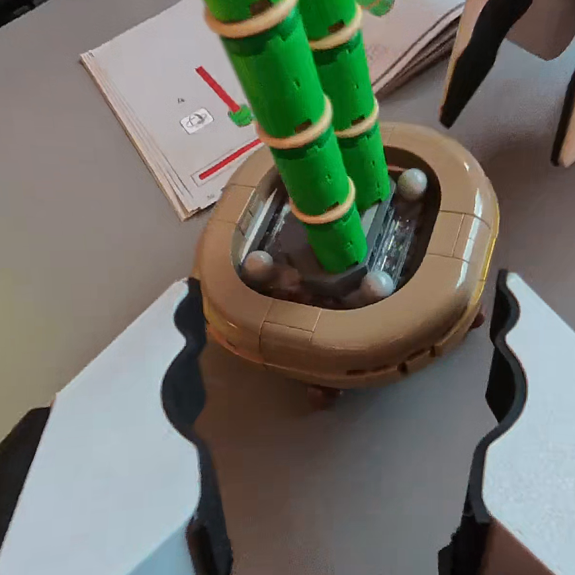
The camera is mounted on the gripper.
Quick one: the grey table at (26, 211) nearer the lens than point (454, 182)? No.
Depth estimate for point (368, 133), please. Roughly 0.147 m.
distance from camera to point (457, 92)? Roughly 0.195 m.
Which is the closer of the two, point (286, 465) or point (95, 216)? Point (286, 465).
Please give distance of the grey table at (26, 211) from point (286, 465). Roughly 0.209 m.
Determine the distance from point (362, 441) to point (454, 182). Roughly 0.093 m.
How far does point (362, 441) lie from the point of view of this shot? Roughly 0.183 m.
